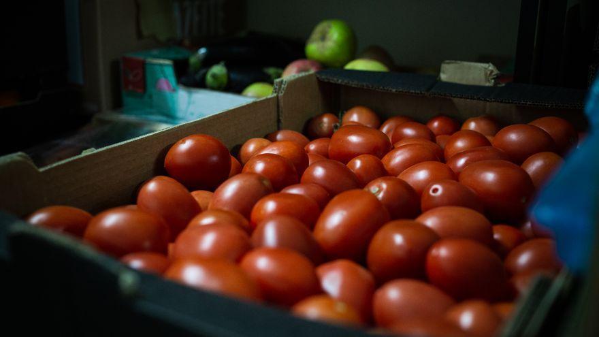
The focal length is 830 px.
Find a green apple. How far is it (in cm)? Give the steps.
Pixel: (331, 43)
Edge pixels: (305, 50), (354, 37)
Apparent size = √((354 - 305)² + (50 - 37)²) = 51 px
Actual size ≈ 7.2 cm
Depth = focal length × actual size / apparent size = 830 × 7.2 / 51 = 117.2 cm
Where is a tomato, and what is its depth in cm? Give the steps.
Pixel: (214, 277)
Edge pixels: (169, 267), (258, 289)
Apparent size = √((258 - 169)² + (289 - 267)²) = 92 px
Actual size ≈ 6.4 cm
Depth = focal length × actual size / apparent size = 830 × 6.4 / 92 = 57.7 cm
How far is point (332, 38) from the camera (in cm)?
116.5
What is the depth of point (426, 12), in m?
1.273
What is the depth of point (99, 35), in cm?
115.3
